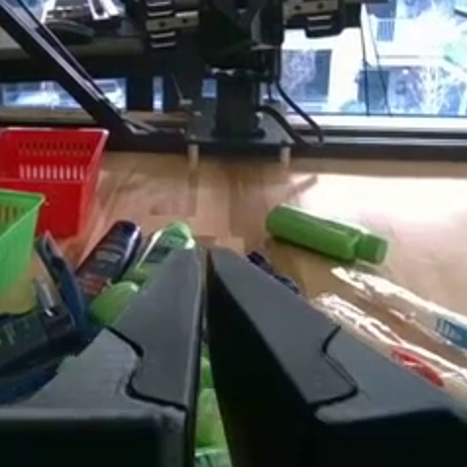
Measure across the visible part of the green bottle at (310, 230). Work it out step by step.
Physical size ≈ 10.0 cm
Endpoints: (268, 216), (385, 255)
Size in the image = sqrt((385 - 268)^2 + (255 - 216)^2) = 123 px
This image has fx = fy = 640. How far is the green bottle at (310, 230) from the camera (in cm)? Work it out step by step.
Depth = focal length * physical size / size in the image = 640 * 10.0 / 123 = 52.0 cm
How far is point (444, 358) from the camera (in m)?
0.38
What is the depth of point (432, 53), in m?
3.49
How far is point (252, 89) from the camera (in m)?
0.74
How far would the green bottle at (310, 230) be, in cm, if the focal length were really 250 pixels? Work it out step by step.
Depth = focal length * physical size / size in the image = 250 * 10.0 / 123 = 20.3 cm
